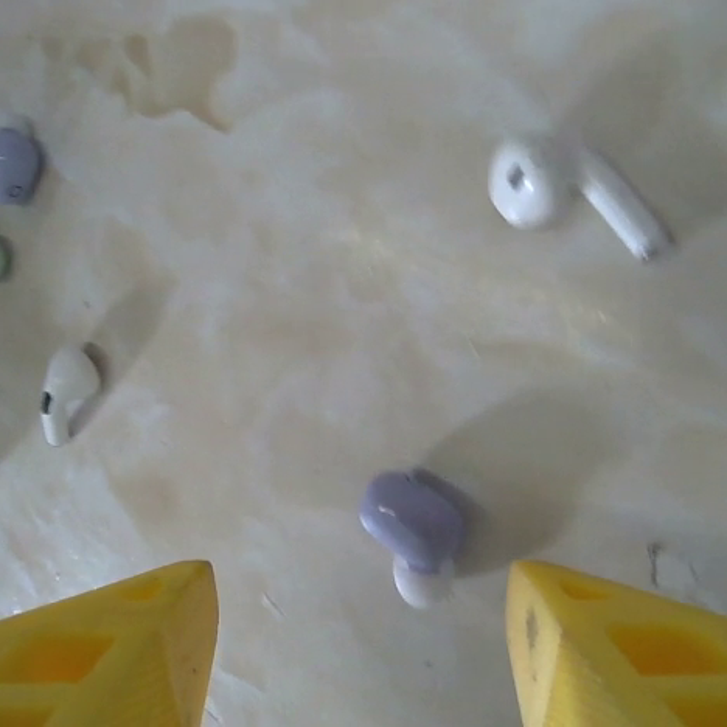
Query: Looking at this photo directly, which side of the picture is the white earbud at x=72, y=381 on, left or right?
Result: left
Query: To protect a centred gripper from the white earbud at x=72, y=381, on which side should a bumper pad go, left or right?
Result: left
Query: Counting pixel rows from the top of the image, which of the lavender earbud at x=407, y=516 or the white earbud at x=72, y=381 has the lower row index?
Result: the white earbud
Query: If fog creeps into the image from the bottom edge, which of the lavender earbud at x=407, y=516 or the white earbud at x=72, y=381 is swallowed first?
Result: the lavender earbud
